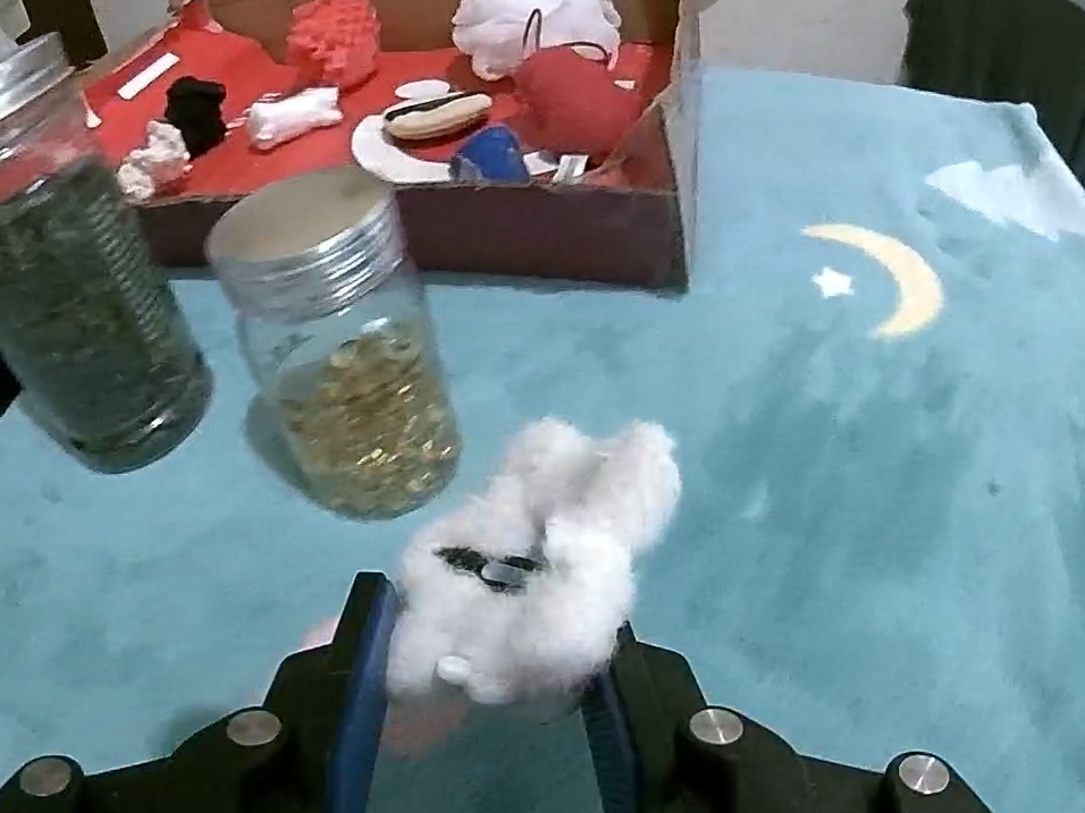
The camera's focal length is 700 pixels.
If the robot kept only the right half of the image, would the gold-filled jar seen at 347,362 still be visible?
Answer: no
Packing a shelf left to right in the order shown in the photo, does the dark-filled jar seen at 65,282 go in before or after the gold-filled jar seen at 347,362?
Answer: before
If something struck the teal table cover seen at 938,543 on its right as seen in the photo, would the teal table cover seen at 938,543 move toward the edge or the middle of the frame?
Answer: the middle
